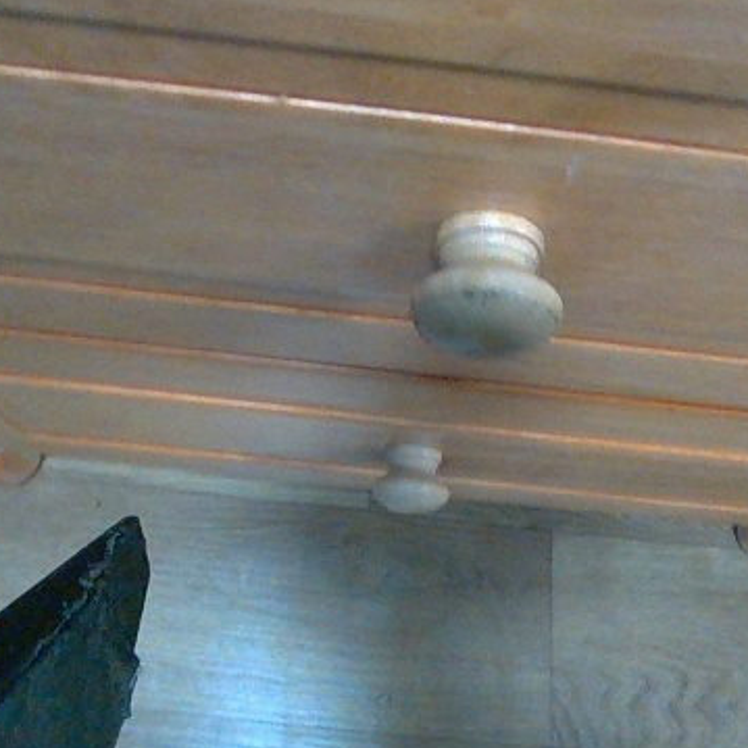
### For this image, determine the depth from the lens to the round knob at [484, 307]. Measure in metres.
~0.13m

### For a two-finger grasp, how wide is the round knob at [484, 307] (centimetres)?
~2cm

